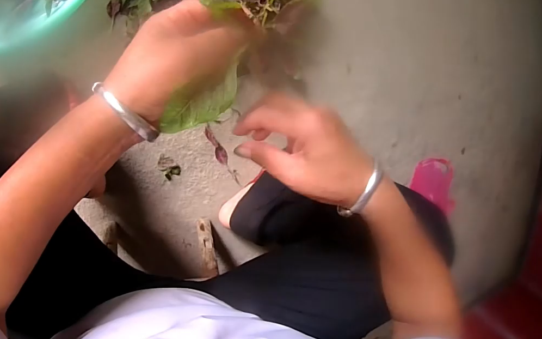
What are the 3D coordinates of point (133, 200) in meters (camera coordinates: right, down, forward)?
(-0.275, 0.060, 0.631)

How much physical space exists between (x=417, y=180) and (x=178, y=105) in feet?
2.644

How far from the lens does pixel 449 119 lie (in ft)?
2.981

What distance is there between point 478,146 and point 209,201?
91.3cm

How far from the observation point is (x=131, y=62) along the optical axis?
7.41 inches

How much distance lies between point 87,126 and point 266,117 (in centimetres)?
13.6

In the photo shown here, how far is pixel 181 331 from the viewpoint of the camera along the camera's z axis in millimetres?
227

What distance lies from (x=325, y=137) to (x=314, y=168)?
2.6 centimetres

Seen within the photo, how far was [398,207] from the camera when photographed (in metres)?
0.268

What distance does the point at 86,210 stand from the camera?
0.596 meters

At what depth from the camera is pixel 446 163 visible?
0.934 metres

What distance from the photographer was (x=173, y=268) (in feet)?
2.286

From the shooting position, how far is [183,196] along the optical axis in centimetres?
66.6

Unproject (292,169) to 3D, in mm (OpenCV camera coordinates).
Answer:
(17, 0, 261)

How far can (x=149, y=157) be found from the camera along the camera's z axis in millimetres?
616

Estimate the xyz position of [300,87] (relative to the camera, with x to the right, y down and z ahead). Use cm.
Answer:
(6.3, -17.1, 68.6)
